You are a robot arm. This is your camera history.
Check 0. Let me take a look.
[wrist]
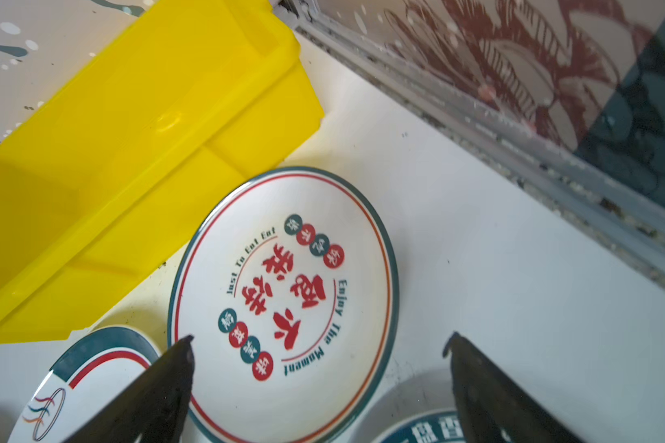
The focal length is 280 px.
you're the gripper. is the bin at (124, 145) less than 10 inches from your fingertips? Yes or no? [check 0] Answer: No.
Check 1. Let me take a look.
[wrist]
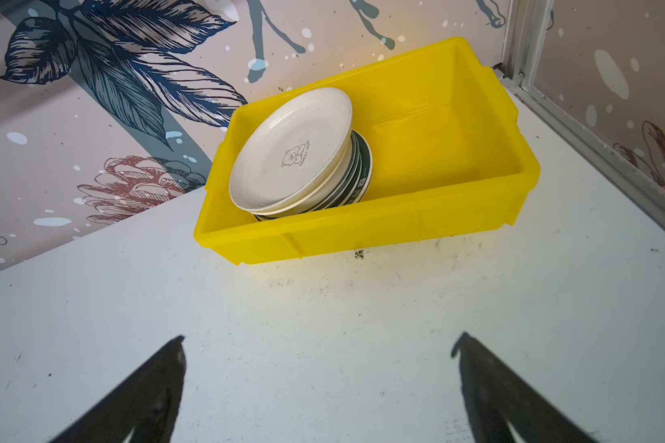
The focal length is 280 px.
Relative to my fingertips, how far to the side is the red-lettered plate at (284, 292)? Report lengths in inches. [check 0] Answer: Left: 1.2 inches.
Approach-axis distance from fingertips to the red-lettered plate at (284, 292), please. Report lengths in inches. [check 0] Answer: Approx. 4.5 inches.
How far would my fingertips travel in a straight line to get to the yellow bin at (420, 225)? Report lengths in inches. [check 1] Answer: Approx. 9.2 inches.
